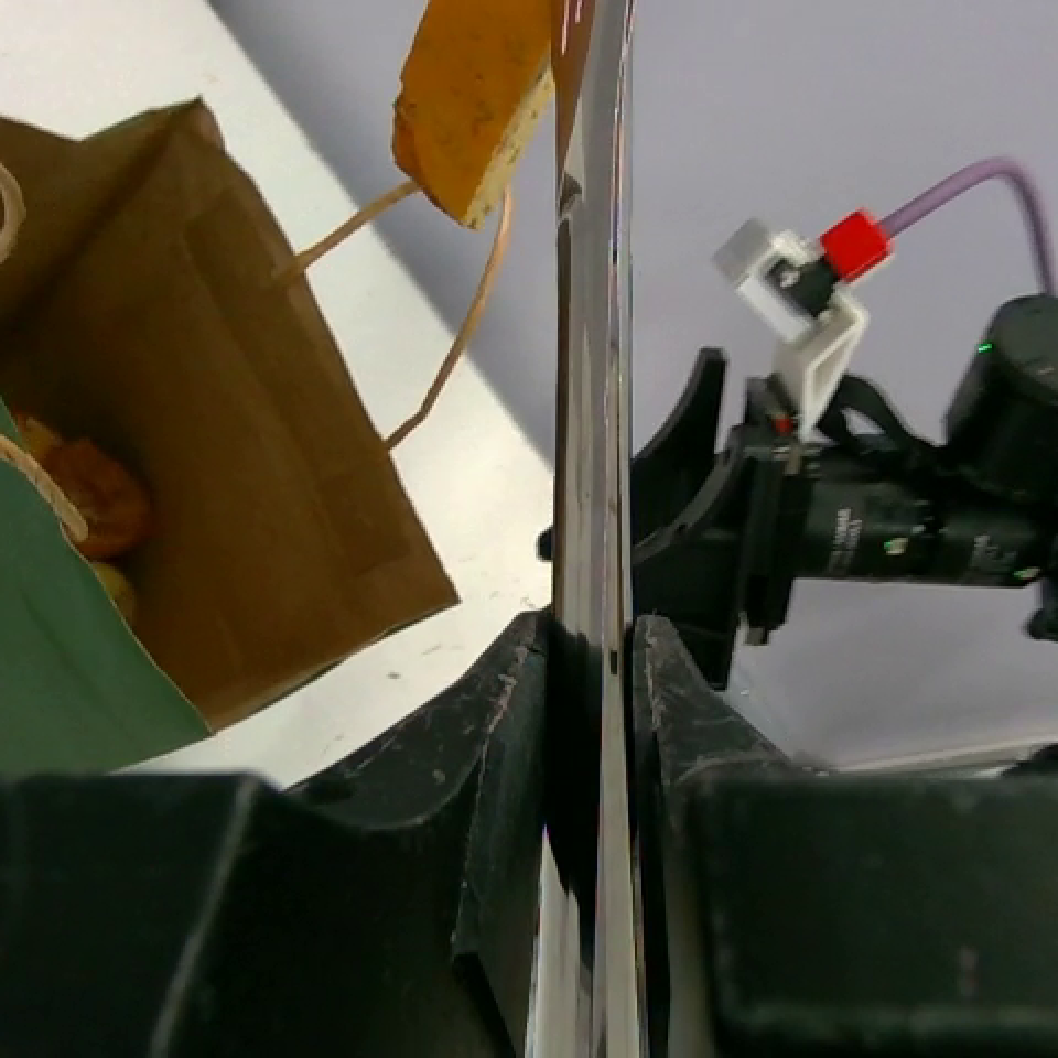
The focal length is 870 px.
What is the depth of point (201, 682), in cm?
42.2
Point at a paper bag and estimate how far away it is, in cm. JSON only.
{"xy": [142, 325], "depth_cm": 36.8}
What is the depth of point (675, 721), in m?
0.096
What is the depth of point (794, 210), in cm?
65.7
